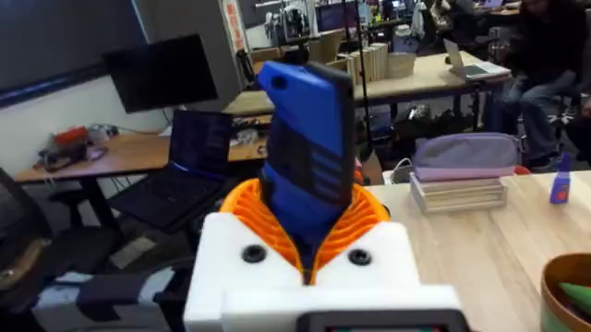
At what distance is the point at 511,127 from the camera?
2.279 m

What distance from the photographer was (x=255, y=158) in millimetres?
1306

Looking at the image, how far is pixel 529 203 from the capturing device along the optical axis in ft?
2.538

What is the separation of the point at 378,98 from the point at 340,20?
2658 millimetres

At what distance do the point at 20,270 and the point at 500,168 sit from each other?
1.688 m

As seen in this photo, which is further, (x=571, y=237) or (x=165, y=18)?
(x=165, y=18)

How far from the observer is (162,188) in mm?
1001

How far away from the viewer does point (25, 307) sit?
1.298 ft

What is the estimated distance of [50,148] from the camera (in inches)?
62.88

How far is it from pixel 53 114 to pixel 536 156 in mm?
2863

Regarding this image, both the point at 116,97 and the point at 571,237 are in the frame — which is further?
the point at 116,97

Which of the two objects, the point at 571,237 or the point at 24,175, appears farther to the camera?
the point at 24,175

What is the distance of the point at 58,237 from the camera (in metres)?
1.524

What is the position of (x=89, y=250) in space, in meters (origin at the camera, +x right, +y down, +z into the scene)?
(-0.879, 0.375, 1.406)

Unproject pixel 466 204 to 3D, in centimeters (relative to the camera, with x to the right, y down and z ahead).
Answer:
(38.7, 10.1, 78.3)

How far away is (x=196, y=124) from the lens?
3.515 ft

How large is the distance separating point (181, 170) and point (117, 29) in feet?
5.688
